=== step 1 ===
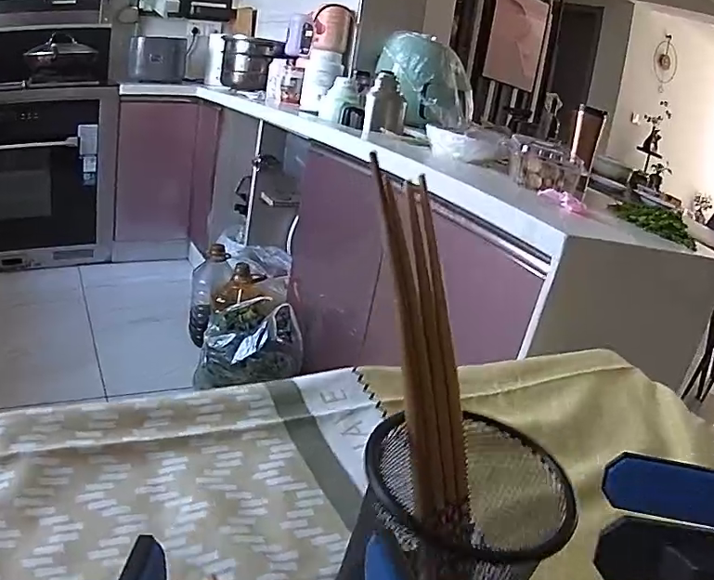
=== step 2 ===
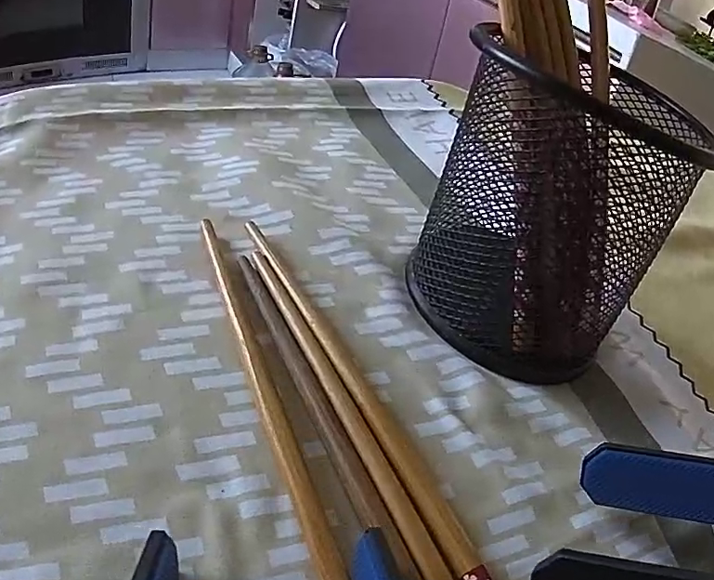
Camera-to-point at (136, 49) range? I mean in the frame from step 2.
About 2.14 metres.
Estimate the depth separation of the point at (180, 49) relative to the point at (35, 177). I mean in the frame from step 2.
2.01 metres, approximately.
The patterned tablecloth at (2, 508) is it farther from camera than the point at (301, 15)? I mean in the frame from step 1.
No
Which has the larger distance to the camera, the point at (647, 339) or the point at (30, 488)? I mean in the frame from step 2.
I think the point at (647, 339).
